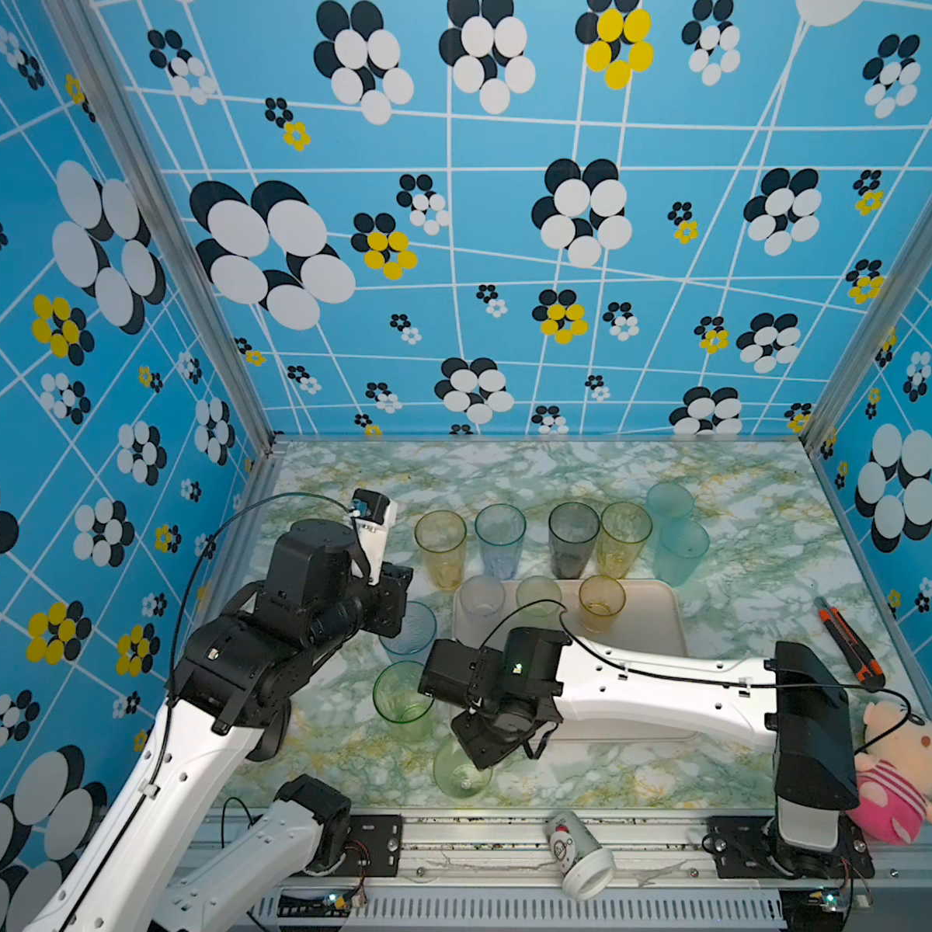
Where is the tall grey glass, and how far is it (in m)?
(573, 529), 0.978 m
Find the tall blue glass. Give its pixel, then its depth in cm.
(500, 527), 98.4 cm
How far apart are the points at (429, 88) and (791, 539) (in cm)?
94.7
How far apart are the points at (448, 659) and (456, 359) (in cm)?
69.9
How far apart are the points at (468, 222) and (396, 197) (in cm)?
11.8
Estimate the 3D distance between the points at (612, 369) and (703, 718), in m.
0.80
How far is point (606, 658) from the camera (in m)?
0.51
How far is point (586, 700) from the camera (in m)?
0.49
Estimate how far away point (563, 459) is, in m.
1.19
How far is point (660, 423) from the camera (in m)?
1.26
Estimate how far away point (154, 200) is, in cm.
85.5
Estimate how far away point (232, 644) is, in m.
0.44
